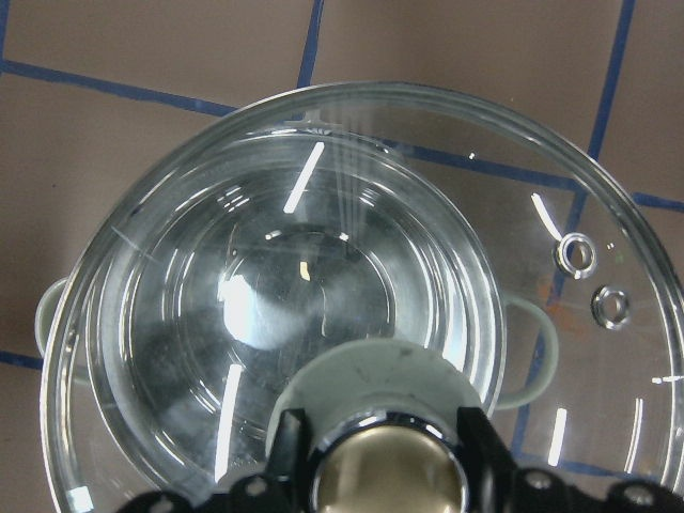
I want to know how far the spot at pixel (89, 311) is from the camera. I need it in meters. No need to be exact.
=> About 0.19 meters
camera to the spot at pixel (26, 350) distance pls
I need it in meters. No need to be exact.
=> About 0.41 meters
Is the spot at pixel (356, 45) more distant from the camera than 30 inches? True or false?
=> False
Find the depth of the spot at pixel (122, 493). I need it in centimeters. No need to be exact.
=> About 21 centimeters
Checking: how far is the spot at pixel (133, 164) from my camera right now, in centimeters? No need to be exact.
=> About 40 centimeters
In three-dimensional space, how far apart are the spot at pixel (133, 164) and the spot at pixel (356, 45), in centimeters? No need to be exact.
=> About 20 centimeters
